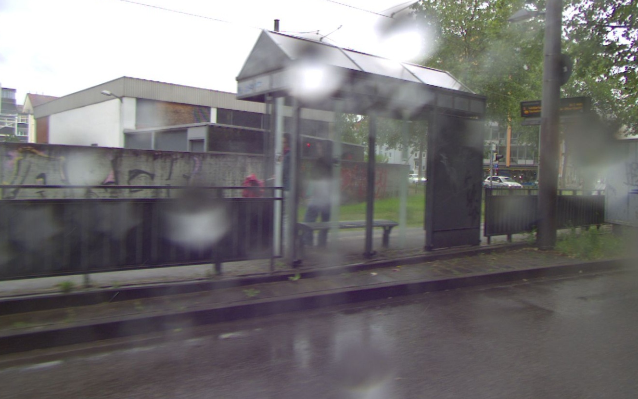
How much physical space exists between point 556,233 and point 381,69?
5.14 m

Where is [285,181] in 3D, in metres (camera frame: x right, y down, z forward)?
(-0.49, -0.25, 6.73)

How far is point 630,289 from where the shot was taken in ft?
30.5

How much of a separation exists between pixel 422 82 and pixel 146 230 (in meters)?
5.03

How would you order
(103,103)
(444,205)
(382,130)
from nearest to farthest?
1. (444,205)
2. (103,103)
3. (382,130)

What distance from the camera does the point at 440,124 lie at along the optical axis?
7.92 m

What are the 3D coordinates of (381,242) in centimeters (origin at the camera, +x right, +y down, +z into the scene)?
(104, 69, 803)

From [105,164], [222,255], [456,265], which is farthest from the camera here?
[105,164]

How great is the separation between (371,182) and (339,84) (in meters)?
1.40

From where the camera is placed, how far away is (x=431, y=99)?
7.70 meters

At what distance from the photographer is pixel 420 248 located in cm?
783

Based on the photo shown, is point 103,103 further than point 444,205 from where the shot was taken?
Yes

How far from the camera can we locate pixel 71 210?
12.7 m

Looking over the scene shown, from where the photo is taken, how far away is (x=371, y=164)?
22.6ft

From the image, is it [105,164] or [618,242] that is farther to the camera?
[105,164]

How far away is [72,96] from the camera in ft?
78.7

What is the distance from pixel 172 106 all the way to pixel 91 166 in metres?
8.90

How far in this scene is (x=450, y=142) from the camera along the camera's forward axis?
8.06 metres

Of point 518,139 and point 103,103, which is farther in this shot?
point 518,139

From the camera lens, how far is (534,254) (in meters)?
8.64

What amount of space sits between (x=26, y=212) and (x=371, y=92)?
10028mm

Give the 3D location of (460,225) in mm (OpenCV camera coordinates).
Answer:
(2492, 446, 8524)

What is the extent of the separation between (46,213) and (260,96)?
8068 millimetres
